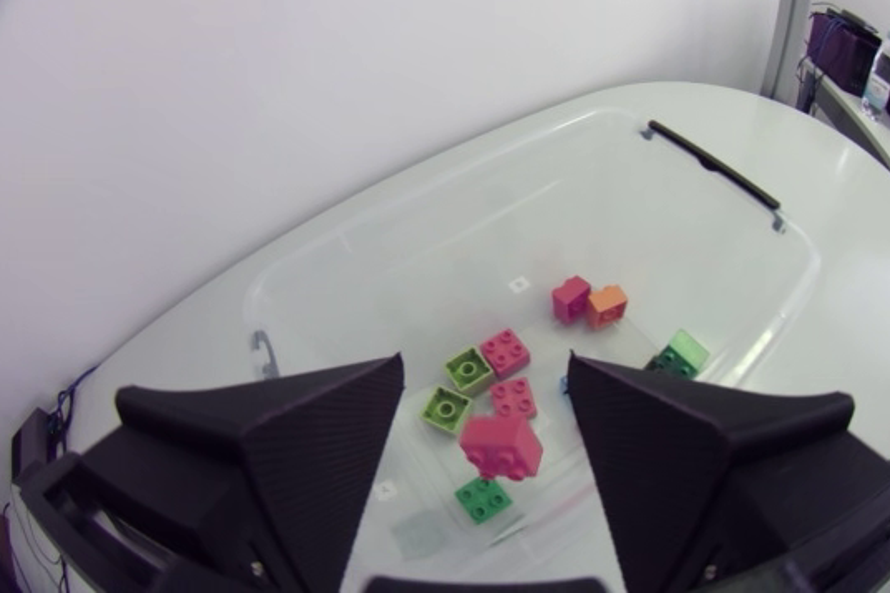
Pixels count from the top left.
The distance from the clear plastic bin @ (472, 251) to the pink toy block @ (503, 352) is 10.0 cm.
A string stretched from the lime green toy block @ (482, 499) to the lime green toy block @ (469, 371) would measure 10.8 cm.
